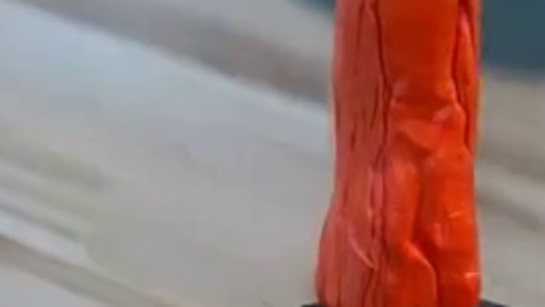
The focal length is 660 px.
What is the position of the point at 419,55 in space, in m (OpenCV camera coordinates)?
(0.020, -0.013, 0.087)

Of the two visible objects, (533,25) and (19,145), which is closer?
(533,25)

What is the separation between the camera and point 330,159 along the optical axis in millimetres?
223

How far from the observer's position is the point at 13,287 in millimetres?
268

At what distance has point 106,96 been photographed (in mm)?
245

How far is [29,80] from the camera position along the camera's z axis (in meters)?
0.253

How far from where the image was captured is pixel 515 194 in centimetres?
20.6

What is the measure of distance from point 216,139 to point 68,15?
7.0 centimetres

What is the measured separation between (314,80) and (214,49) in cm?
3.6

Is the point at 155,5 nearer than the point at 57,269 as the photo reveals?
Yes

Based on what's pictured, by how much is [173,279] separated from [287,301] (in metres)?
0.044

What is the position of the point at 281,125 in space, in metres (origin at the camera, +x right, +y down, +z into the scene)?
(0.004, -0.009, 0.227)

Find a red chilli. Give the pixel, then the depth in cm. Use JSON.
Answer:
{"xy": [403, 155], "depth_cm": 8.7}

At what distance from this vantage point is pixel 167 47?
0.236 m

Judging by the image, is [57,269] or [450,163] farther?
[57,269]

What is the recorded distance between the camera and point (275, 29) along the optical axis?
8.79 inches

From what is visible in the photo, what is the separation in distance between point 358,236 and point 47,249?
0.200 m

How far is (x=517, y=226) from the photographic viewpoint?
0.207 m
